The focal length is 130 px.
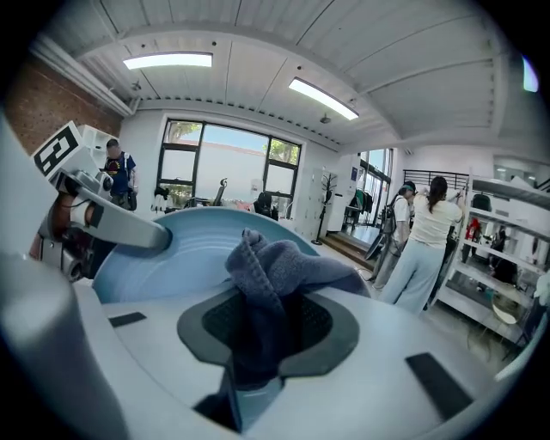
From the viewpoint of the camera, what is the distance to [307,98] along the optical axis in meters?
1.843

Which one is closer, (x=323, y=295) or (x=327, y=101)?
(x=323, y=295)

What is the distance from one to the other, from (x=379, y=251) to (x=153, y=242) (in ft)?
7.749

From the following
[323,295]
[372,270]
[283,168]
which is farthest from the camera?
[283,168]

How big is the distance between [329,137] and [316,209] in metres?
2.133

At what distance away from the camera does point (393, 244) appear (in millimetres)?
1325

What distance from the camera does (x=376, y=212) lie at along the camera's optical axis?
4.826 metres

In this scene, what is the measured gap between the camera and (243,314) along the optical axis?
0.072 meters

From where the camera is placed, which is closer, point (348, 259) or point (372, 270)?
point (372, 270)

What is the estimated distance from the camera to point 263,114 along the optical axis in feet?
8.681

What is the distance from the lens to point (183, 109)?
209.0cm

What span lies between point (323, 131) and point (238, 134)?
2212 millimetres

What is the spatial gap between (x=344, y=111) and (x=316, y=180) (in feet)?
5.349

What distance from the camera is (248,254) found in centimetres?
7.3

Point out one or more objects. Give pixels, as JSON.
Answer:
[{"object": "plate", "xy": [173, 250]}]

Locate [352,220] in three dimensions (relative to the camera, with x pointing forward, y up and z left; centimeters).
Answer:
(414.8, -13.2, -281.2)

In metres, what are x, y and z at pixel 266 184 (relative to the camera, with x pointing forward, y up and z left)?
(3.408, 0.863, 0.154)

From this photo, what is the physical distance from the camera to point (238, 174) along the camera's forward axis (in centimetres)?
312.5
